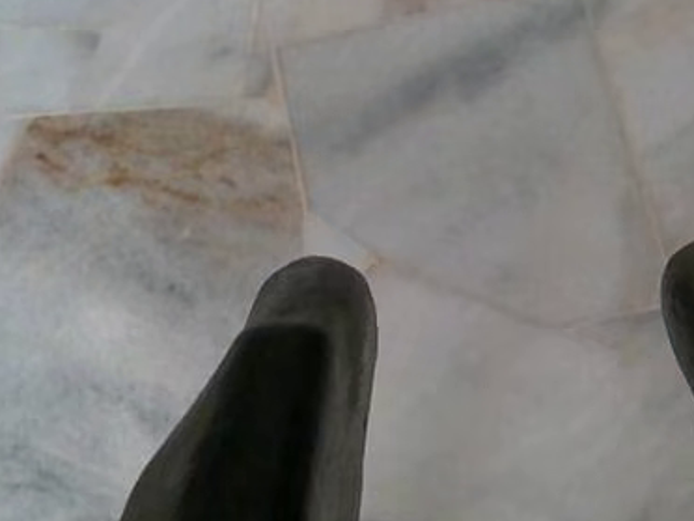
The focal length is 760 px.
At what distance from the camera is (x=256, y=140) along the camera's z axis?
28.90 inches

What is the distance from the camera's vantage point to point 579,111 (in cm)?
69.9

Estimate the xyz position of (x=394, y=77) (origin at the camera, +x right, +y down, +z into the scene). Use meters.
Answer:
(0.047, -0.176, 0.730)

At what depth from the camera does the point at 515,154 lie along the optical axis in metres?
0.697

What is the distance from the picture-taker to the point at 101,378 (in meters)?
0.701

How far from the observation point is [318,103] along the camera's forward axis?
2.411 ft

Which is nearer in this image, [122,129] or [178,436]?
[178,436]

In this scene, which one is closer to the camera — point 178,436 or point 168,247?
point 178,436

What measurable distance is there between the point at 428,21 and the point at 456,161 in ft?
0.486

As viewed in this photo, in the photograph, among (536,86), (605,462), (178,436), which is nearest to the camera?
(178,436)

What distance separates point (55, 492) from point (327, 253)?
0.317 metres

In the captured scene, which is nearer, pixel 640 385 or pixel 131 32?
pixel 640 385

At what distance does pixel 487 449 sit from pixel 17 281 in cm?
45.9

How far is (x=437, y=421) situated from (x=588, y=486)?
0.142 meters

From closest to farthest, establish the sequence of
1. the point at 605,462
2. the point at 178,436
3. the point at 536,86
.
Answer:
1. the point at 178,436
2. the point at 605,462
3. the point at 536,86

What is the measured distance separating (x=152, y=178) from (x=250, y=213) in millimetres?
103

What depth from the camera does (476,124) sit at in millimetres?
709

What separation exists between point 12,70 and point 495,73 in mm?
475

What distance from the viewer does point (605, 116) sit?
69.5 cm

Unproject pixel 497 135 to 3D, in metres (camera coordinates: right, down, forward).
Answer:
(0.143, -0.118, 0.704)

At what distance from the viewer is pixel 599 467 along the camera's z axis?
2.044 ft

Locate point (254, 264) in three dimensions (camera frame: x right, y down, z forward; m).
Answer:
(-0.083, 0.004, 0.706)

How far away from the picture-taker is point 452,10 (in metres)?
0.740
